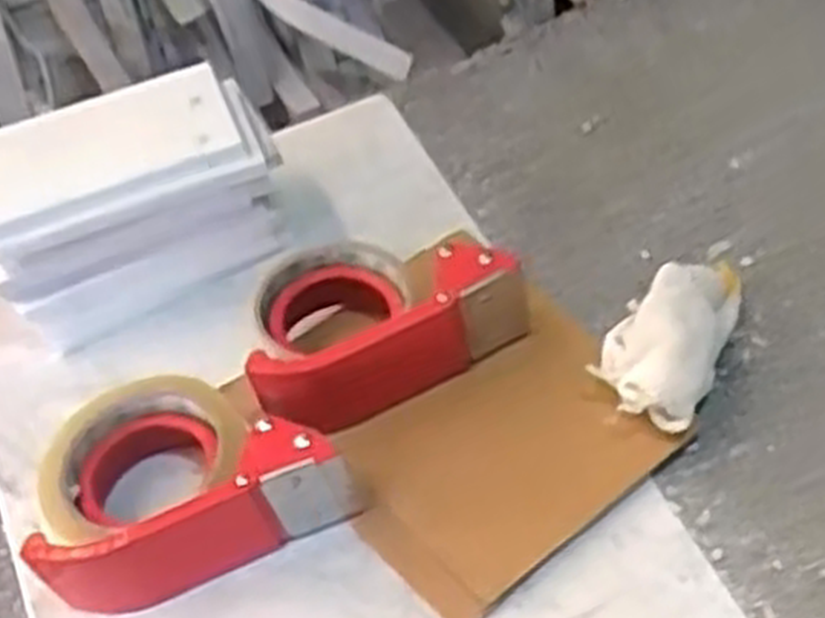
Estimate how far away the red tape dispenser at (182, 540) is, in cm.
54.9
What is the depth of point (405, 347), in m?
0.56
